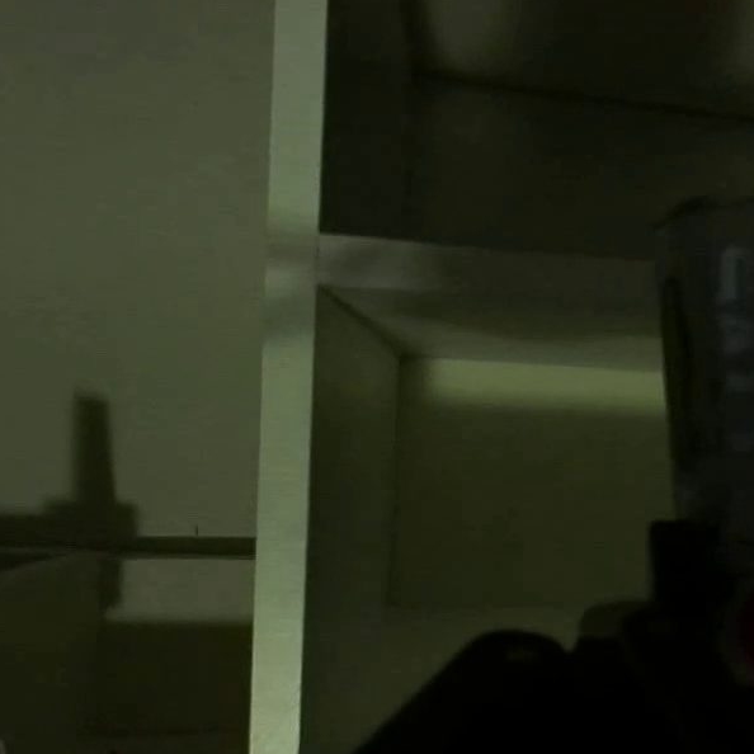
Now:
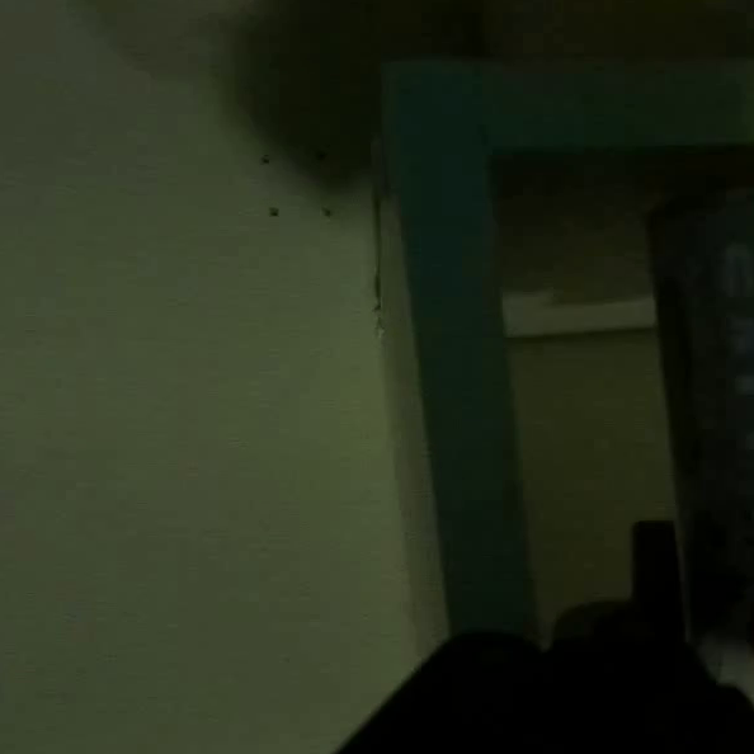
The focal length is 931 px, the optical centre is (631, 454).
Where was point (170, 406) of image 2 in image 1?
[228, 94]
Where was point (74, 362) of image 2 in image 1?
[161, 43]
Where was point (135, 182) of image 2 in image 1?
out of view
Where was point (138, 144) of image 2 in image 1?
out of view
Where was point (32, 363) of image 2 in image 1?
[129, 38]
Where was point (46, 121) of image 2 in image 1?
out of view
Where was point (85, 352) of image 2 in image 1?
[171, 37]
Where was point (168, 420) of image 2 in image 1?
[224, 105]
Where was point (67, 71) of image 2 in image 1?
out of view
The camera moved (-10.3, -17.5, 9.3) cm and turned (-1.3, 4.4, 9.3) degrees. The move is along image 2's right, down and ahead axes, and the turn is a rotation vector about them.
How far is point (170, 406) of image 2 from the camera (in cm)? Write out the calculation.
Same point in image 1: (228, 94)
Lens distortion: small
Corrected for the turn = (228, 94) rotated by (1.3, -4.4, -9.3) degrees = (78, 134)
Disparity in y = 134 - 406 = -272 px
Pixels from centre = 134 - 454 = -320 px
Depth = (focal length × move down - pixels from centre × move ahead) / disparity = (931 × (-17.5) - (-320) × 9.3) / (-272) = (-16292.5 - (-2976)) / (-272) = -13316.5 / (-272) = 49.0 cm
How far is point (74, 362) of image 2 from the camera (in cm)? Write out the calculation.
Same point in image 1: (161, 43)
Lens distortion: small
Corrected for the turn = (161, 43) rotated by (1.3, -4.4, -9.3) degrees = (-4, 90)
Disparity in y = 90 - 362 = -272 px
Pixels from centre = 90 - 454 = -364 px
Depth = (focal length × move down - pixels from centre × move ahead) / disparity = (931 × (-17.5) - (-364) × 9.3) / (-272) = (-16292.5 - (-3385.2)) / (-272) = -12907.3 / (-272) = 47.5 cm
